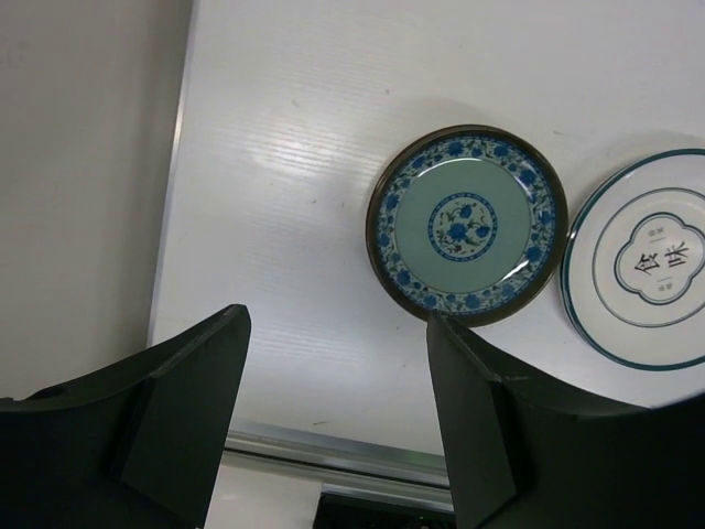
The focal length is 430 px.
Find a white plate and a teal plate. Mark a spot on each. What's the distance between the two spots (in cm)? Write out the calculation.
White plate: at (632, 276), depth ≈ 35.6 cm
Teal plate: at (468, 209), depth ≈ 32.8 cm
Gap in the image plane ≈ 15.3 cm
Depth gap = 35.6 − 32.8 = 2.8 cm
Distance = √(gap in the image plane² + depth gap²) = √(15.3² + 2.8²) = 15.6 cm
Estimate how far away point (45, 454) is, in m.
0.054
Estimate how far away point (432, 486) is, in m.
0.407
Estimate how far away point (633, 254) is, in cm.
35.2
